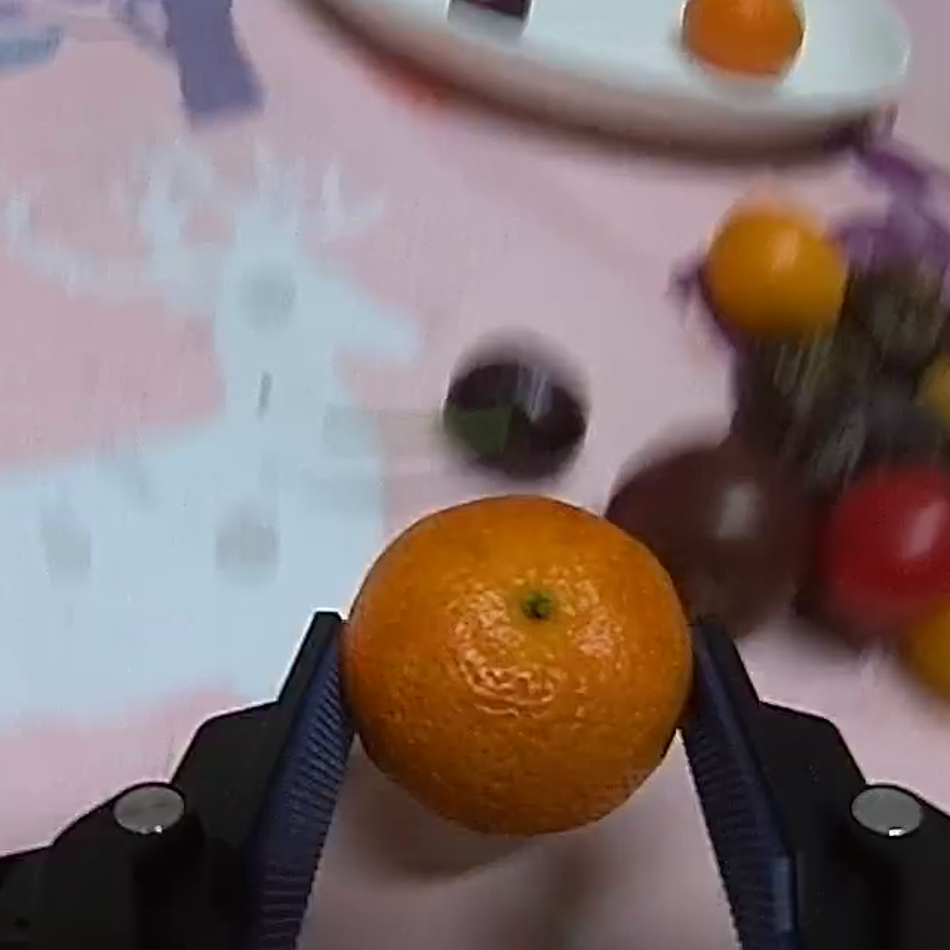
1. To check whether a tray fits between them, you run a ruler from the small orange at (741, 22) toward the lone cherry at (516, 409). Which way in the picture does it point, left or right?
left
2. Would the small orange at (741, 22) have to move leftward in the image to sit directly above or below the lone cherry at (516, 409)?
yes
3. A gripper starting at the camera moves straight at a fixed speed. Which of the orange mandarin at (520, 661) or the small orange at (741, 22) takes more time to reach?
the small orange
